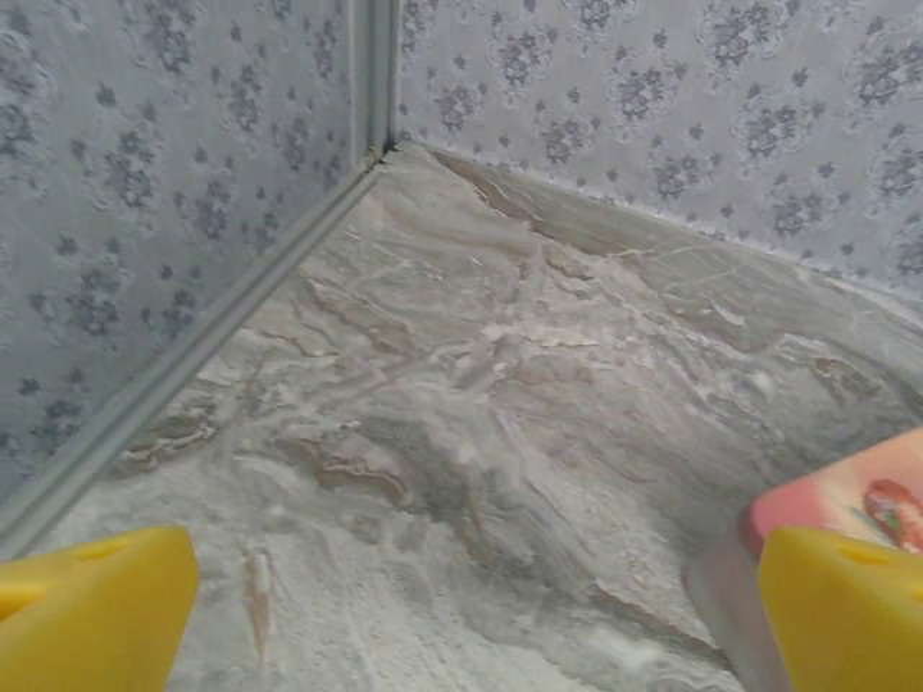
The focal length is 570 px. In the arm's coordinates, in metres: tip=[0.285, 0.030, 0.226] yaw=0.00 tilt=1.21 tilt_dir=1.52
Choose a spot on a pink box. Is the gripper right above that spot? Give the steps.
Pink box: pixel (867, 496)
Where the gripper would land: below the picture
Gap right in the picture ~ 0.204 m
Gap up in the picture ~ 0.095 m
Picture right, in the arm's axes = (cos(yaw), sin(yaw)) = (cos(0.00), sin(0.00)) = (1.000, 0.000)
Picture up, in the arm's axes = (-sin(yaw), cos(yaw)) = (0.000, 1.000)
Move = gap right * picture right + gap up * picture up = 0.204 * (1.000, 0.000) + 0.095 * (0.000, 1.000) = (0.204, 0.095) m
New position = tip + move = (0.285, 0.030) + (0.204, 0.095) = (0.489, 0.125) m
Length of the move = sqrt(0.204**2 + 0.095**2) = 0.225 m
Lined up (within 0.02 m)? 0.225 >= 0.02, so no
